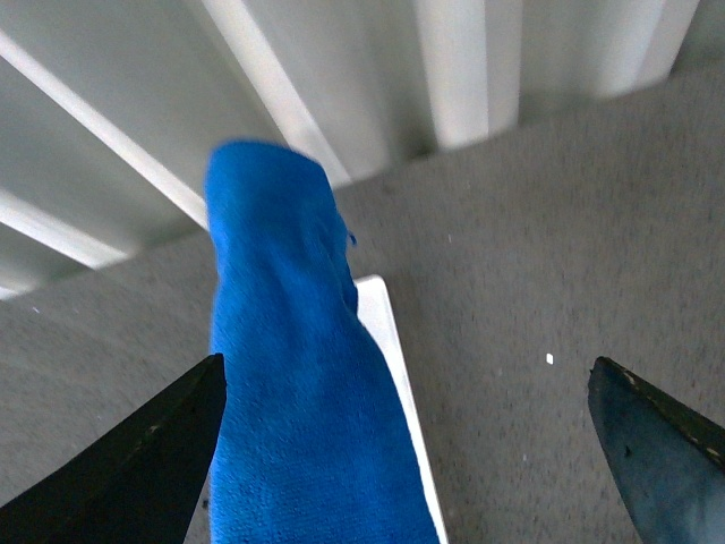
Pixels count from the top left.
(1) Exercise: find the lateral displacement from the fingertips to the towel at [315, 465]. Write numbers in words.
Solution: three centimetres left
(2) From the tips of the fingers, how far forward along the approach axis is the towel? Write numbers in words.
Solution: seven centimetres
